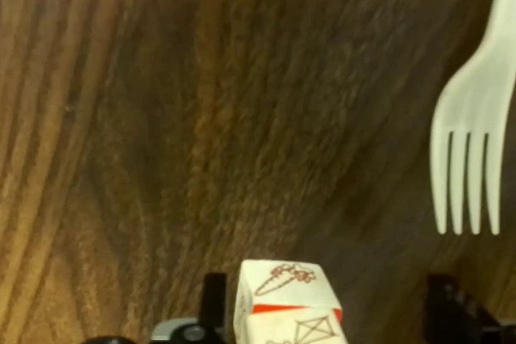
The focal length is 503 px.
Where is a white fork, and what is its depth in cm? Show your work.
Pixel: (475, 127)
Edges: (435, 107), (507, 119)
Size in the image = sqrt((507 - 435)**2 + (119 - 107)**2) = 73 px
Real size ~ 2.5 cm
Distance from the camera = focal length * real size / size in the image = 503 * 2.5 / 73 = 17.2 cm
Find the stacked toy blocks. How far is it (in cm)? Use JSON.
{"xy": [301, 332], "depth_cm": 15.1}
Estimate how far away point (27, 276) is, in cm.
18.0
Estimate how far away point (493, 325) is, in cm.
12.8
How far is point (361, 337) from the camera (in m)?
0.206
